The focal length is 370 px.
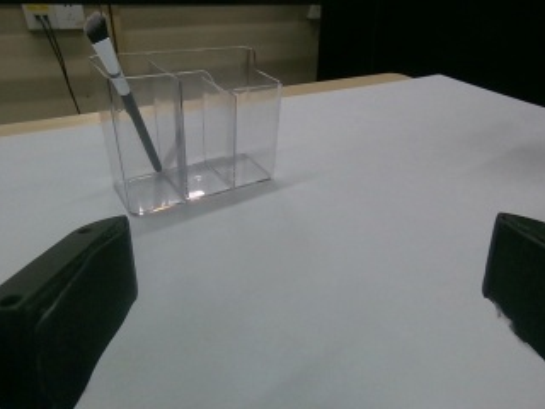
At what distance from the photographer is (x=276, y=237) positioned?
265 millimetres

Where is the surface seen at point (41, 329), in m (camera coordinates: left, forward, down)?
(0.035, 0.055, 0.019)

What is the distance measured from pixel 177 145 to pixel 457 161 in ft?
0.961

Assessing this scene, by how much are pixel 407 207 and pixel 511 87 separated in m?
1.015

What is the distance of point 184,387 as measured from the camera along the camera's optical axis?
170 mm

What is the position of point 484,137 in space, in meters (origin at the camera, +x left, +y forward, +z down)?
(-0.260, 0.451, -0.083)

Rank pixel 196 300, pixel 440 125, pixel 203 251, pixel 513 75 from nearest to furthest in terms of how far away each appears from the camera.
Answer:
1. pixel 196 300
2. pixel 203 251
3. pixel 440 125
4. pixel 513 75

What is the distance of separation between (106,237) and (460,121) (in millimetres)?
518

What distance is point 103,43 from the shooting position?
0.195 metres

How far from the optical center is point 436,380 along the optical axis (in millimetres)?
181

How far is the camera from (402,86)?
2.009 ft

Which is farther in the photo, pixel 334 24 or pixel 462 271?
pixel 334 24

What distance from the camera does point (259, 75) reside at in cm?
30.6

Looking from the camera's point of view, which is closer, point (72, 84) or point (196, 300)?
point (196, 300)

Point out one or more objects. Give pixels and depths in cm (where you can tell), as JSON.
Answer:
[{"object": "clear box", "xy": [193, 128]}, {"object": "brush", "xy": [123, 84], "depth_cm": 21.9}]

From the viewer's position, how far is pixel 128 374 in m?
0.174

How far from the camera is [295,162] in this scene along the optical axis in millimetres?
363
